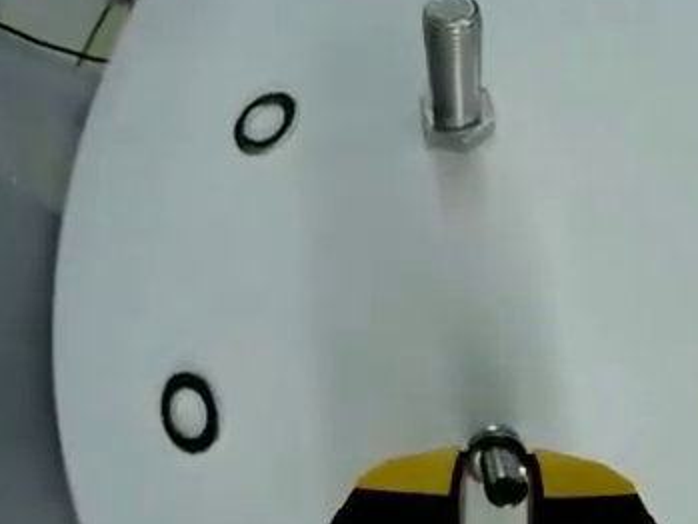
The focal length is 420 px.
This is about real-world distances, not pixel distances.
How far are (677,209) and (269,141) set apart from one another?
0.187 meters

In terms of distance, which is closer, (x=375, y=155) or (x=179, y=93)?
(x=375, y=155)

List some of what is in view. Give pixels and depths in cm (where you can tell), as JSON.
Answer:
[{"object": "small bolt", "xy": [503, 471]}, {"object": "large bolt", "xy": [453, 61], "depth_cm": 12.7}]

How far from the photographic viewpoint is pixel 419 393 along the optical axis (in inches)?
5.78

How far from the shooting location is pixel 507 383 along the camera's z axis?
0.139 m

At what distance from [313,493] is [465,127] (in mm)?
156

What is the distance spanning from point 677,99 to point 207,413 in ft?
0.854

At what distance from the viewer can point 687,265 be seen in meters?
0.128

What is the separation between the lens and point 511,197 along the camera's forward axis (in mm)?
157

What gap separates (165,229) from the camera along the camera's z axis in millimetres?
202

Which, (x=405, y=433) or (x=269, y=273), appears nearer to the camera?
(x=405, y=433)

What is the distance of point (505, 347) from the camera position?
14.2cm

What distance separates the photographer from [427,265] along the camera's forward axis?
15.9 centimetres

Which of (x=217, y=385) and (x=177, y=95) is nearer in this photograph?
(x=217, y=385)

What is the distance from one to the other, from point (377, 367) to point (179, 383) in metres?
0.093

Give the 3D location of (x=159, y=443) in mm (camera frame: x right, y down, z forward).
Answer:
(-95, 80, 173)

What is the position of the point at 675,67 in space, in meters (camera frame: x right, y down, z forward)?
(0.157, -0.105, 0.152)

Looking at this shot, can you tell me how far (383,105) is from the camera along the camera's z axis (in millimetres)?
186
